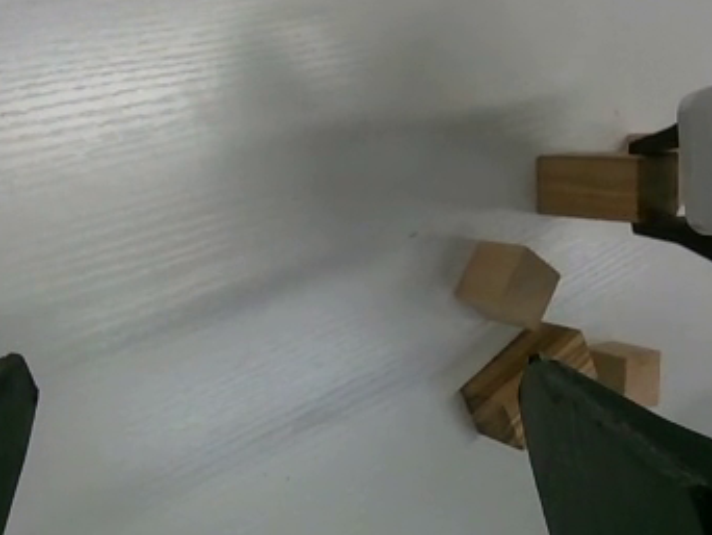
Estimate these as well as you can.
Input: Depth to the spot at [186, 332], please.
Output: Looks like 31.1 cm.
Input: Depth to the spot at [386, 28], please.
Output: Looks like 34.9 cm.
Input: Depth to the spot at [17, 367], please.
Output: Looks like 14.3 cm.
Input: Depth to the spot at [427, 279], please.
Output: Looks like 37.8 cm.
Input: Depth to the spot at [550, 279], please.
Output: Looks like 38.7 cm.
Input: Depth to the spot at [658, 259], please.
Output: Looks like 47.6 cm.
